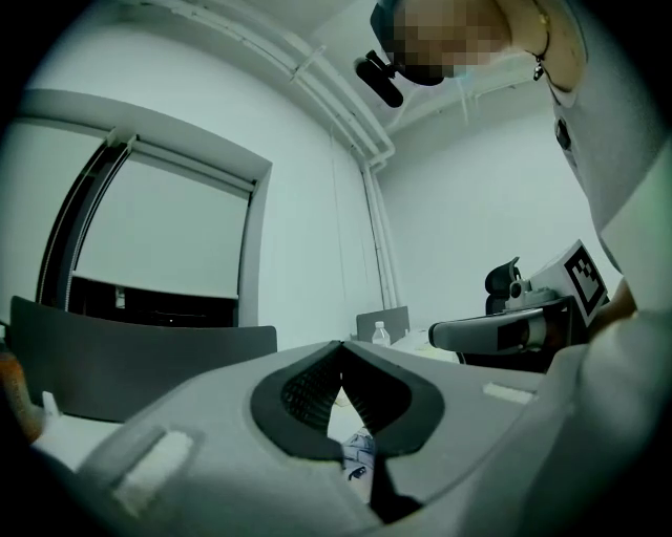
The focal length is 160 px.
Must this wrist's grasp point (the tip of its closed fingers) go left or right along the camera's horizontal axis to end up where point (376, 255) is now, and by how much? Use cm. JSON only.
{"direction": "right", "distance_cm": 34.5}

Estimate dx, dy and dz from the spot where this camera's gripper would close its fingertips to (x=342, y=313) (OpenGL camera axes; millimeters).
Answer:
(20, -213, -754)

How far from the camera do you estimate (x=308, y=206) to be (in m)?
0.848

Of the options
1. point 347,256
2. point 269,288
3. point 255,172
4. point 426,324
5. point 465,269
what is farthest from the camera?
point 426,324

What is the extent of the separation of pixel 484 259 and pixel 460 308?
1.579 feet

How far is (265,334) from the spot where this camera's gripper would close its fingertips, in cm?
41.4

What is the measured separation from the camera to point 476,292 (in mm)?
1098

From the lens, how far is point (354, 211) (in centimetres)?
129.5

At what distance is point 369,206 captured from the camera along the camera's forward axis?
5.196 ft

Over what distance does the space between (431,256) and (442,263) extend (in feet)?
0.425

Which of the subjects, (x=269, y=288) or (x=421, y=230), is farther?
(x=421, y=230)

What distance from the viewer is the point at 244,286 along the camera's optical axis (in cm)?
61.7

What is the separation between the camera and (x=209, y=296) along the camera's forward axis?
53.0cm

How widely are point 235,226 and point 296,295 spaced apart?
455 mm

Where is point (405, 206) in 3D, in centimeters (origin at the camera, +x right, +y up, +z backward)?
(75.3, 66.2, -162.0)

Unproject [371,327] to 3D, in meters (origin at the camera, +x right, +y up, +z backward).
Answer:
(0.185, -0.346, -0.836)

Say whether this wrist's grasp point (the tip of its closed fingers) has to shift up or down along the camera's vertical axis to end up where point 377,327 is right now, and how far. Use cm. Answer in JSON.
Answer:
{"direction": "down", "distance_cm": 18.8}

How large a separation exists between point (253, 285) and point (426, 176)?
1.959 meters

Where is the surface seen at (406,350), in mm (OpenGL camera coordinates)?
(401, -497, -815)

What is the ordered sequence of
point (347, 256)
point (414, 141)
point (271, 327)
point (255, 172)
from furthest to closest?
point (414, 141)
point (347, 256)
point (255, 172)
point (271, 327)

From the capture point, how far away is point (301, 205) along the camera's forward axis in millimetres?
809

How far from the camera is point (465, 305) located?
3.731 feet

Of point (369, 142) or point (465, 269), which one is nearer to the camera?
point (465, 269)

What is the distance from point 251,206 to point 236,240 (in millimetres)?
214

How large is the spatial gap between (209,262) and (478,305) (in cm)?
184.0

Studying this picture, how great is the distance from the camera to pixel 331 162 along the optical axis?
1206mm
